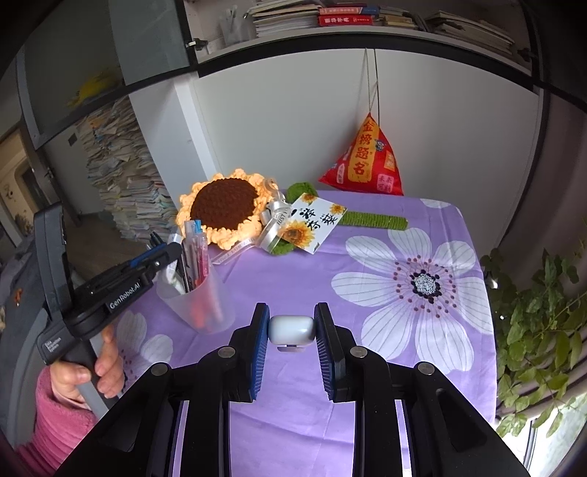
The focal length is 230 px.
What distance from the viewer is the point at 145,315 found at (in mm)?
309

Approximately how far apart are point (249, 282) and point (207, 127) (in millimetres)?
572

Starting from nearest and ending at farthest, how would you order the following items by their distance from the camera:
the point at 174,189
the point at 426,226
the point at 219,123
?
the point at 426,226, the point at 219,123, the point at 174,189

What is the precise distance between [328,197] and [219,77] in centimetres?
48.4

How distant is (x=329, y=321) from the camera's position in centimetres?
10.1

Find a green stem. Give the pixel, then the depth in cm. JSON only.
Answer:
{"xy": [374, 220], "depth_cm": 35.5}

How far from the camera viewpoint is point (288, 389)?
8.51 inches

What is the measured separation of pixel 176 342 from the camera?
27.2cm

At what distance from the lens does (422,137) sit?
1.554 feet

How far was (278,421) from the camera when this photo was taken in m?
0.190

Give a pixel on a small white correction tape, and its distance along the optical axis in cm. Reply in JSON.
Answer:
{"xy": [292, 328], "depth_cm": 10.8}

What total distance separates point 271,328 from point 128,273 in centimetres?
12.9

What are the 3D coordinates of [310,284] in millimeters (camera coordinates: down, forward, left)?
(47, 311, -27)

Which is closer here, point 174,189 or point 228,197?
point 228,197

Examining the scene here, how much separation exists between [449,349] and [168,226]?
128.8 cm

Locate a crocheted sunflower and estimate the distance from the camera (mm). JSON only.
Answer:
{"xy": [224, 209], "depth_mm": 364}

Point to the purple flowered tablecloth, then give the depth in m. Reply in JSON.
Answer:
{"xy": [367, 257], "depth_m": 0.329}

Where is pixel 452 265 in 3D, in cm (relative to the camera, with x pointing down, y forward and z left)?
(2.3, 28.5, -24.8)

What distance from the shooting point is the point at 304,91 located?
0.480 metres

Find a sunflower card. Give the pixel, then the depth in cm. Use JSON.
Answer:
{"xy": [312, 224], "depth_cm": 35.7}

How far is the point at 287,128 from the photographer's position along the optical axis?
0.572m

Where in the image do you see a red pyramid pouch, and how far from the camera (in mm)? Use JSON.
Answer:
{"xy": [367, 161], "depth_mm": 451}

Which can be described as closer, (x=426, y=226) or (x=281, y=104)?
(x=426, y=226)
